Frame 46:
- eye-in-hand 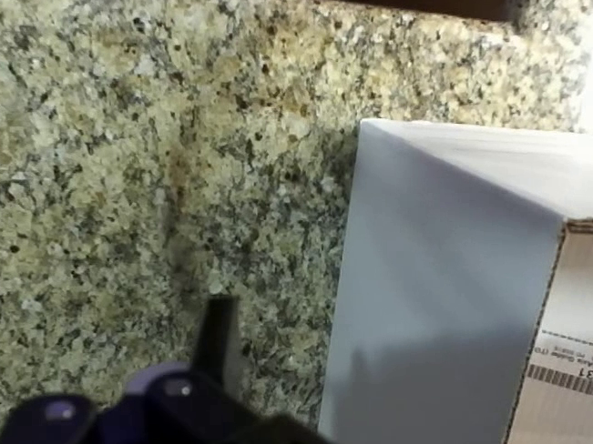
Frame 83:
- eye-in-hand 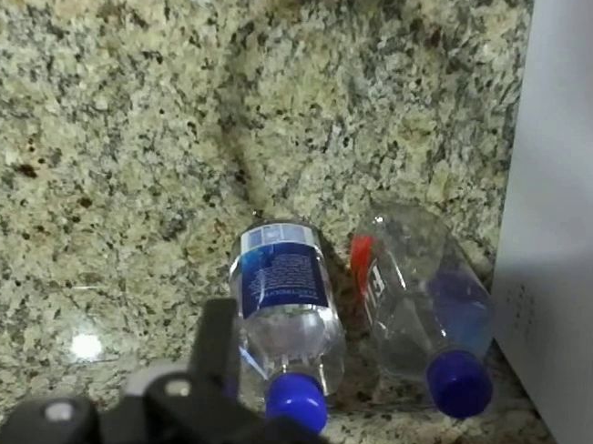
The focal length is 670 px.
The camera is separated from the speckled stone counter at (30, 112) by 0.429 m.
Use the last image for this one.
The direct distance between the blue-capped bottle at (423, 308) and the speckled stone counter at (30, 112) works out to 0.273 m.
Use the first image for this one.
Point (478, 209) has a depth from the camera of 0.281 m.
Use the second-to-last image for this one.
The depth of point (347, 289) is 0.461 m.
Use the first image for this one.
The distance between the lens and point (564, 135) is 0.485 m.
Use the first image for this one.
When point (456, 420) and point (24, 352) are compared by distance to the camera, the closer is point (456, 420).
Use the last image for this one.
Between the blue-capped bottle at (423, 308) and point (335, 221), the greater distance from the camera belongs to point (335, 221).
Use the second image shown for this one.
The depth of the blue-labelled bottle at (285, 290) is 0.375 m.
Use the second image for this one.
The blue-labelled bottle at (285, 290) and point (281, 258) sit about 0.038 m from each other.
